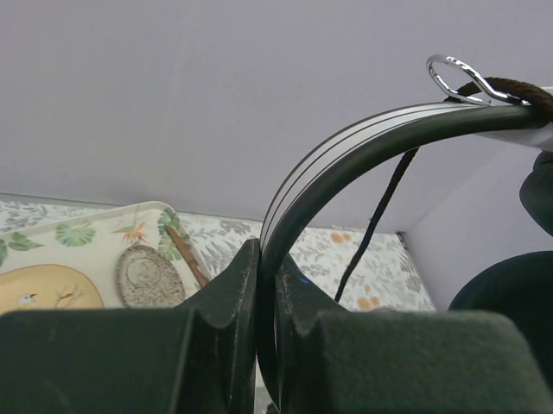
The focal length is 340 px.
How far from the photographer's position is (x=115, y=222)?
2.370 ft

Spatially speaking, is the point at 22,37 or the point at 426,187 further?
the point at 426,187

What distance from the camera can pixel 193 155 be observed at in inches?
28.10

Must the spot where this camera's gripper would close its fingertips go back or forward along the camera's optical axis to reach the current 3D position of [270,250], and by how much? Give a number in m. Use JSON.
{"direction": "back", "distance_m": 0.038}

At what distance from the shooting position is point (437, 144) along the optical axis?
0.828 meters

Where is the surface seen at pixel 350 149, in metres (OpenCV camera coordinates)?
(0.025, -0.019, 0.106)

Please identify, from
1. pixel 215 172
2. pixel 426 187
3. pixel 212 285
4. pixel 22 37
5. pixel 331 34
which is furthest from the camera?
pixel 426 187

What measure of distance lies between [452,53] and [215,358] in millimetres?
761

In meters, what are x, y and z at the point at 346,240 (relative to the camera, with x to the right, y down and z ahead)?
(0.222, 0.087, 0.985)

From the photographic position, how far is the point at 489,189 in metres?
0.897

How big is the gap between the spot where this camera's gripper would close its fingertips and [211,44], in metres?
0.497

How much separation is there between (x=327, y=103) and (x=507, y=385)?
27.26 inches

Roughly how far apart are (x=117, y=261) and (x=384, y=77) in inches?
24.88

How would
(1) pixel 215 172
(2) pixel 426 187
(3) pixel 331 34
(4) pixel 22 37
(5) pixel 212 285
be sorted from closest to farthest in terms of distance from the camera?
(5) pixel 212 285, (4) pixel 22 37, (3) pixel 331 34, (1) pixel 215 172, (2) pixel 426 187

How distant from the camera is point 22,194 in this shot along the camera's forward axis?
699 millimetres

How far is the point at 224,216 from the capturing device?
88.0cm

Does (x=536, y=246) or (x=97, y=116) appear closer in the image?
(x=97, y=116)

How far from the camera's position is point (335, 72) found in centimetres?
62.6

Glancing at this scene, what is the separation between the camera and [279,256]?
0.111m

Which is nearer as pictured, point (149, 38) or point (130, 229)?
point (149, 38)

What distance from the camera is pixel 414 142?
0.100 m

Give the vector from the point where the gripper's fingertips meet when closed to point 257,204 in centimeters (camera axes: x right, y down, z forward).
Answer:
(-3.1, -3.2, 72.3)

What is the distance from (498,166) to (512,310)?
882 millimetres

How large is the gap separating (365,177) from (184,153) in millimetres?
459

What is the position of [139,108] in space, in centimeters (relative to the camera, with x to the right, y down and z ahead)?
(-23.4, -18.4, 60.7)

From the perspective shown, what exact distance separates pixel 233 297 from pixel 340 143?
61mm

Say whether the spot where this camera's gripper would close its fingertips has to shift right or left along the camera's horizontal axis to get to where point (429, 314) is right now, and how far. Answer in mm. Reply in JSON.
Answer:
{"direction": "right", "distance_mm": 17}
